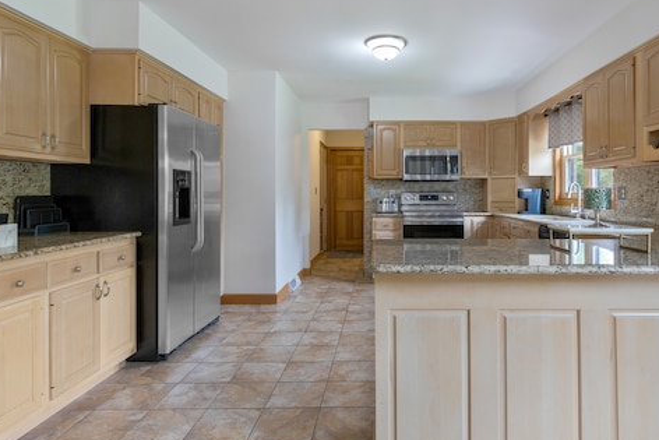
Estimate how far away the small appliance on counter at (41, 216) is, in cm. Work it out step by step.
Edges: (13, 216), (66, 216)
True size ≈ 32.6 cm
Apparent size = 66 − 13 = 53 px
Focal length ≈ 430 px
Distance = focal length × true size / apparent size = 430 × 32.6 / 53 = 264.5 cm
